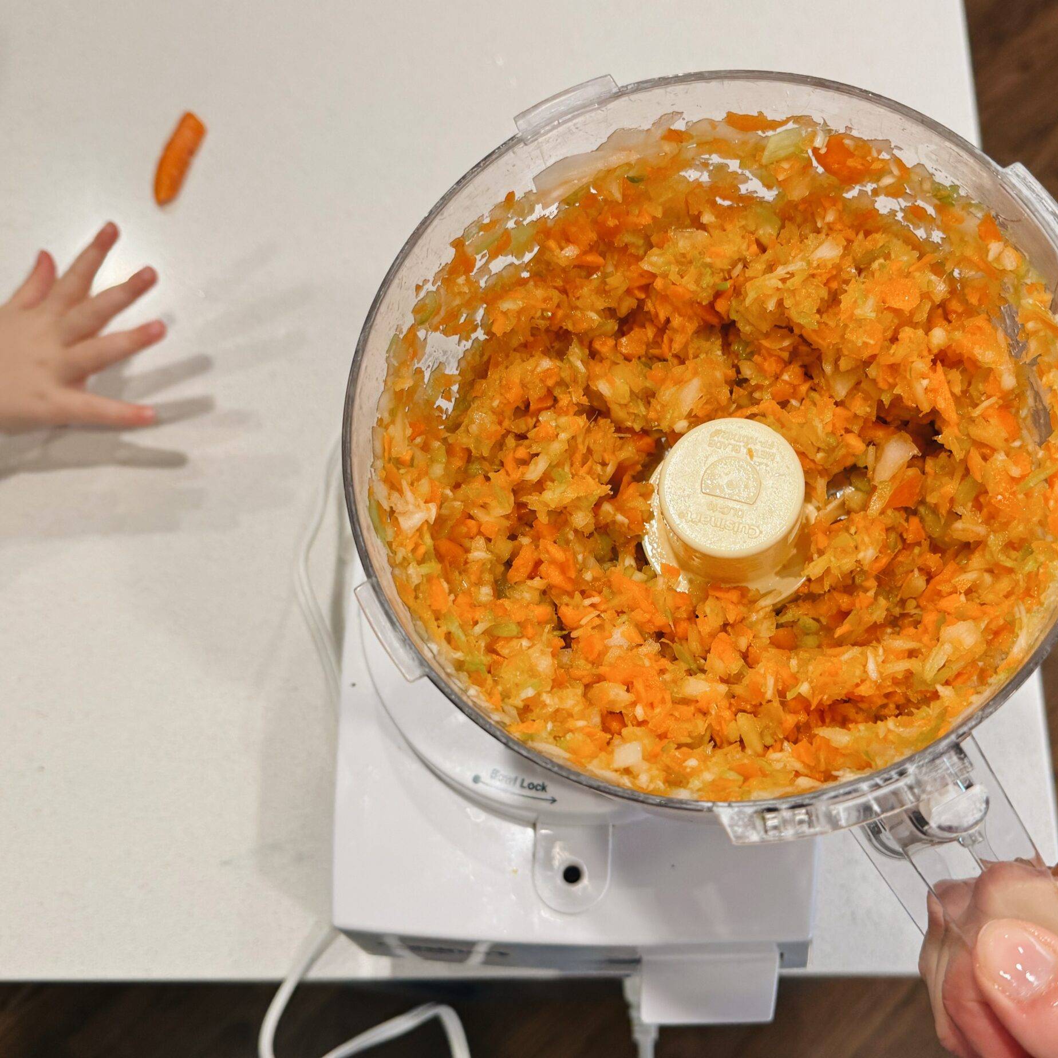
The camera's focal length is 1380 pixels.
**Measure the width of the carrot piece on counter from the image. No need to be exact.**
1 centimeter

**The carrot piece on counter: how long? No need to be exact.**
4 centimeters

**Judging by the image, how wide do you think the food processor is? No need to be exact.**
20 centimeters

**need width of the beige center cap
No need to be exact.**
4 centimeters

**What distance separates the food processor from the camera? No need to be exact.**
40 centimeters

